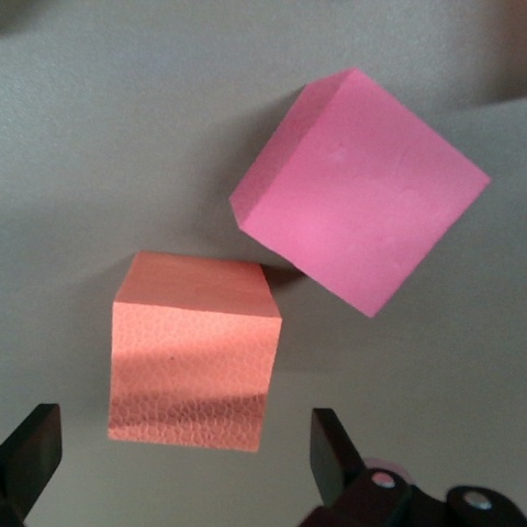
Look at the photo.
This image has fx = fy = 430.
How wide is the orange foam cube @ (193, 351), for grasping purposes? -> about 5.8cm
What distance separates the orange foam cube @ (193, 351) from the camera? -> about 15.1cm
